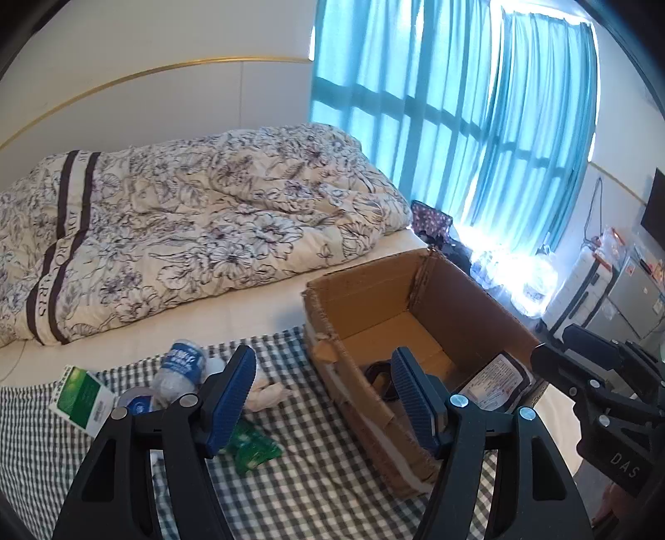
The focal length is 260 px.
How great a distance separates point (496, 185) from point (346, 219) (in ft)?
6.33

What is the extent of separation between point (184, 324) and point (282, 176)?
1.421 feet

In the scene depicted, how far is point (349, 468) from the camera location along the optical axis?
0.840 feet

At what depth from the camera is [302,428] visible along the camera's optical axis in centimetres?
29.1

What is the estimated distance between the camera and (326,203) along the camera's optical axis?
561 mm

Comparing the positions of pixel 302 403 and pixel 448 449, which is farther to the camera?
pixel 302 403

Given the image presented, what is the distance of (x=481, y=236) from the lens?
1.88 m

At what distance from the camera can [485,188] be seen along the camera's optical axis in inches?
69.12

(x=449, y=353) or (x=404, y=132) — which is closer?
(x=449, y=353)

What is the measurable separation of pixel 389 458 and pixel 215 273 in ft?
1.32

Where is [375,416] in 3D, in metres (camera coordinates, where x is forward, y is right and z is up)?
(0.195, 0.046, -0.112)

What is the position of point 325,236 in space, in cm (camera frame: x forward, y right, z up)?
(51.7, 0.6, 9.8)

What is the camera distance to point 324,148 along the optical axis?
66.7 centimetres

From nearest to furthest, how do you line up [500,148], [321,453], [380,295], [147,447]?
1. [147,447]
2. [321,453]
3. [380,295]
4. [500,148]

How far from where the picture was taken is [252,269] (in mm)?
469

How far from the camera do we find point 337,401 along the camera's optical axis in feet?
1.00

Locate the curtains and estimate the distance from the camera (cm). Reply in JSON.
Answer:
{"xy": [457, 104], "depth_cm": 128.9}

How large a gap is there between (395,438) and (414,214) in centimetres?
187.3
